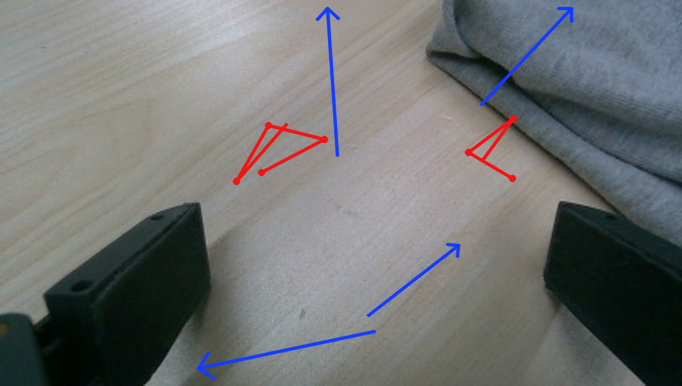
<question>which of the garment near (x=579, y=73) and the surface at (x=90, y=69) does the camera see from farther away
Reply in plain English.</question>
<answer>Between the garment near (x=579, y=73) and the surface at (x=90, y=69), the more distant from the lens is the surface at (x=90, y=69).</answer>
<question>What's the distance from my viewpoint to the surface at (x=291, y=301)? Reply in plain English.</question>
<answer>As far as I can tell, the surface at (x=291, y=301) is 95 millimetres from the camera.</answer>
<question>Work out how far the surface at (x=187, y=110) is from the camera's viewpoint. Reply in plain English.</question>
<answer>The surface at (x=187, y=110) appears at a camera distance of 125 millimetres.</answer>
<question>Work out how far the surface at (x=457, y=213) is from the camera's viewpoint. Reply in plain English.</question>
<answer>From the lens, the surface at (x=457, y=213) is about 107 millimetres away.</answer>
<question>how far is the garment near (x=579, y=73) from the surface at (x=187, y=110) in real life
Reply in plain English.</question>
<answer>The actual distance between the surface at (x=187, y=110) and the garment near (x=579, y=73) is close to 126 millimetres.</answer>
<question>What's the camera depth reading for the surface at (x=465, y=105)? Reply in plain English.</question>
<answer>In camera coordinates, the surface at (x=465, y=105) has a depth of 126 millimetres.</answer>
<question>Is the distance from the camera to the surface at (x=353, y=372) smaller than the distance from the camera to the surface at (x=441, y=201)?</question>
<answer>Yep.</answer>
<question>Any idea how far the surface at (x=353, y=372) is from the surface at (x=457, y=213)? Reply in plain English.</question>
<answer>A straight line from the surface at (x=353, y=372) to the surface at (x=457, y=213) would be 54 millimetres long.</answer>
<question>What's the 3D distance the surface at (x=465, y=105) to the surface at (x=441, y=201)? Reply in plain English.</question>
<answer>Measured point to point, the surface at (x=465, y=105) and the surface at (x=441, y=201) are 41 millimetres apart.</answer>
